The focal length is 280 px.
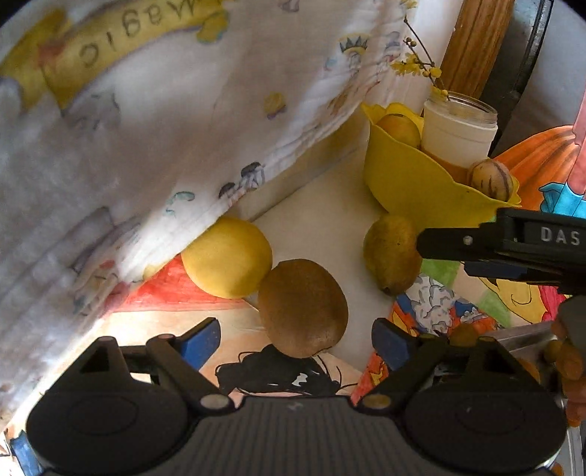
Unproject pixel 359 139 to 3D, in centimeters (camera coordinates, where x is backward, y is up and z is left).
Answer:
(-38.2, 14.6, -9.8)

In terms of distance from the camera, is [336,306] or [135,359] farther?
[336,306]

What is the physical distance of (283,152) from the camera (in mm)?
177

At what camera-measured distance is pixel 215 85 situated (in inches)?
3.31

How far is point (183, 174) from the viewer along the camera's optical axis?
0.375 feet

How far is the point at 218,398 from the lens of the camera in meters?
0.059

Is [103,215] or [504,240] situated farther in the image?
[504,240]

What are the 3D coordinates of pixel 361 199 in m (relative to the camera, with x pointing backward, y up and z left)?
(-0.312, 0.046, -0.080)

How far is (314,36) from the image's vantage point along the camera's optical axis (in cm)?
13.7

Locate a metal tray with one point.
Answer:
(532, 335)

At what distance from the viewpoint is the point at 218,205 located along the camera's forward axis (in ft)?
0.504

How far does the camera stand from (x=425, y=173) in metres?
0.220

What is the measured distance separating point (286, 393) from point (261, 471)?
4.92 inches

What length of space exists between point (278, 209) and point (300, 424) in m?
0.229

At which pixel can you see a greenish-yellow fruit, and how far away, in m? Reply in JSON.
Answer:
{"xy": [390, 253], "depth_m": 0.205}

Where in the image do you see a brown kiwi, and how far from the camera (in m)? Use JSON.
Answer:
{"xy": [303, 307], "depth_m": 0.151}

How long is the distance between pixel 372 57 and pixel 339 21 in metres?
0.077

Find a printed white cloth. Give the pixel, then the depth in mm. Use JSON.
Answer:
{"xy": [144, 126], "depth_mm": 67}

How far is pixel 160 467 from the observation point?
1.33 inches

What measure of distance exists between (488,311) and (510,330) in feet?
0.115

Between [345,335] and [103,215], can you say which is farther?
[345,335]

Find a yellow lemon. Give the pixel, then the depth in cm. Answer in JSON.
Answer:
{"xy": [227, 256], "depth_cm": 16.3}

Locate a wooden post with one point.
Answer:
(472, 44)
